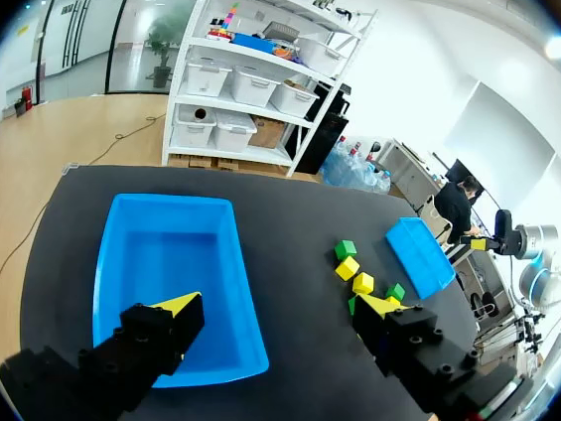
distance camera to the surface at (280, 143) (centimetres): 195
depth to the surface at (304, 311) (centimetres): 29
the surface at (304, 311) / the surface at (151, 224) distance (centimetres): 27
closest to lens, the surface at (276, 174) or the surface at (289, 54): surface at (289, 54)
the surface at (151, 224) depth (centimetres): 27
direct distance the surface at (309, 57)–the surface at (276, 174) (centimetres): 105
distance camera to the surface at (329, 183) (centimetres): 207
